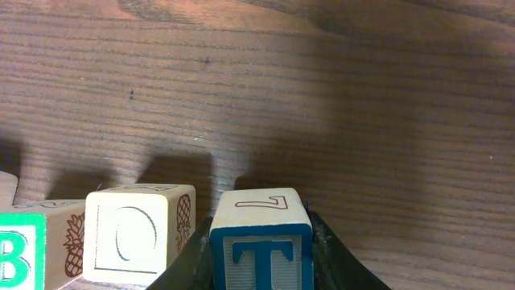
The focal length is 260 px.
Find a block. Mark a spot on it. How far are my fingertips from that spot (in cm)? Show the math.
Where the fingertips would meet: at (254, 239), depth: about 9.5 cm
Block: at (261, 230), depth: about 7.6 cm
Ahead = object depth - fingertip depth = 7.6 - 9.5 = -1.9 cm
Right of the fingertips: about 0.2 cm
Down from the fingertips: about -1.0 cm
Straight-line distance = sqrt(ahead^2 + right^2 + down^2) = sqrt((-1.9)^2 + 0.2^2 + (-1.0)^2) = 2.2 cm
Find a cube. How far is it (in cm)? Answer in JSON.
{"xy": [42, 225], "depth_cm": 9.0}
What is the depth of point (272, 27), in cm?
11.7
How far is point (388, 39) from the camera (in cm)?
11.2
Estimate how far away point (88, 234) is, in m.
0.088
